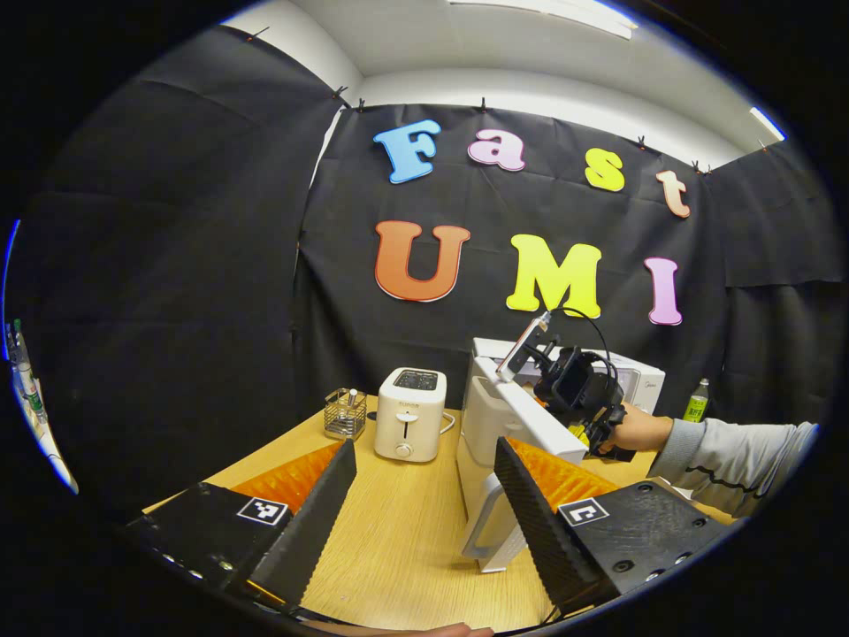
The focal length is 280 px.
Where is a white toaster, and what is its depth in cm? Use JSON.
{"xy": [411, 395], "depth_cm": 45.0}
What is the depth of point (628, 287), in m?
0.809
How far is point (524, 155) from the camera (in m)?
0.858
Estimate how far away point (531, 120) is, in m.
0.843
